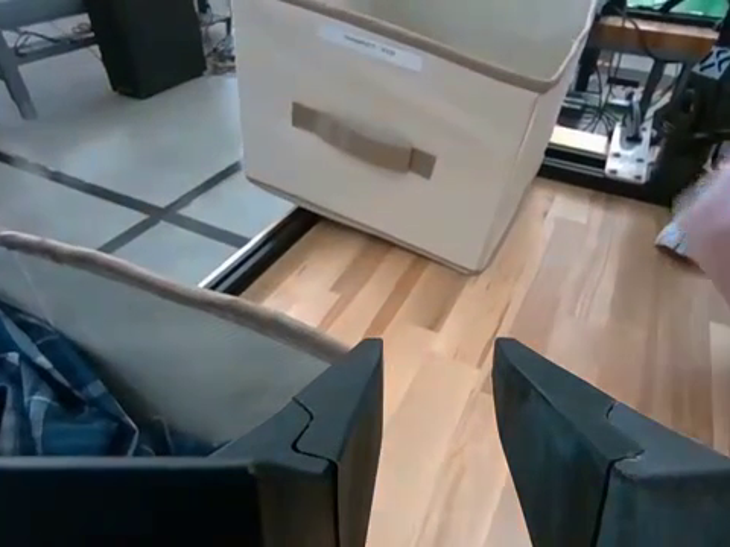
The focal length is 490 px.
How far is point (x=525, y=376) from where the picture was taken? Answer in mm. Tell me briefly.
Along the camera's viewing axis, point (x=525, y=376) is 82 mm out.

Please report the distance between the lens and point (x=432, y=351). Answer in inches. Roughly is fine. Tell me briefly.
Point (x=432, y=351) lies at roughly 17 in from the camera.

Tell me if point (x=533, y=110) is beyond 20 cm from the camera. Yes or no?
yes

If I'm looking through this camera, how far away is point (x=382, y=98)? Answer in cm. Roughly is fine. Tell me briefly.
Point (x=382, y=98) appears at a camera distance of 42 cm.

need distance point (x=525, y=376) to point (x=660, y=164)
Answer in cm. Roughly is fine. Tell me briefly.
The estimated distance from point (x=660, y=164) to point (x=525, y=376) is 62 cm.

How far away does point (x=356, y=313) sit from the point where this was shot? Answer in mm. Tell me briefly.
In camera coordinates, point (x=356, y=313) has a depth of 459 mm.

